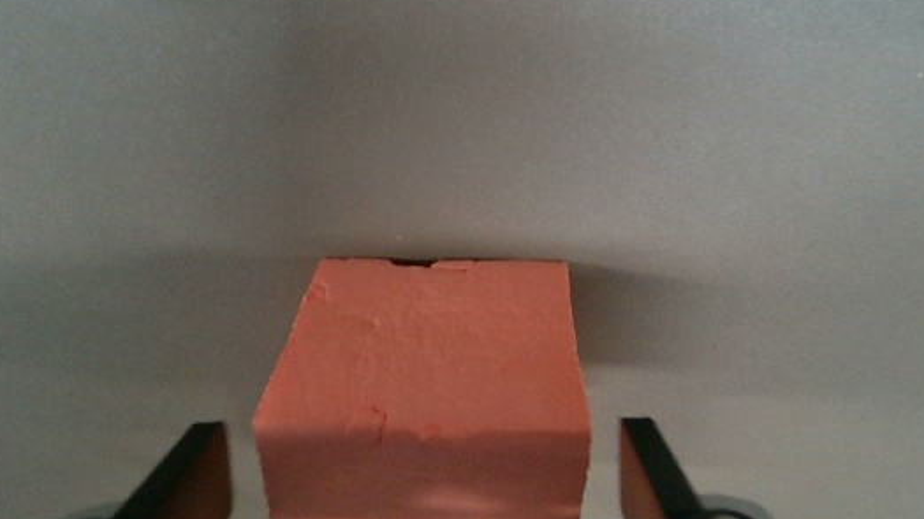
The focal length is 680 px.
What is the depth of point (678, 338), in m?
0.180
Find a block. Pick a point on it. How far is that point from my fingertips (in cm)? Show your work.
Where the fingertips would meet: pixel (426, 435), depth ≈ 16.4 cm
Block: pixel (425, 430), depth ≈ 12.6 cm
Ahead = object depth - fingertip depth = 12.6 - 16.4 = -3.8 cm
Right of the fingertips ≈ 0.2 cm
Down from the fingertips ≈ -1.5 cm
Distance = sqrt(ahead^2 + right^2 + down^2) = sqrt((-3.8)^2 + 0.2^2 + (-1.5)^2) = 4.1 cm
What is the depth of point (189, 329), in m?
0.189
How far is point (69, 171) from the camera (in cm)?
17.2
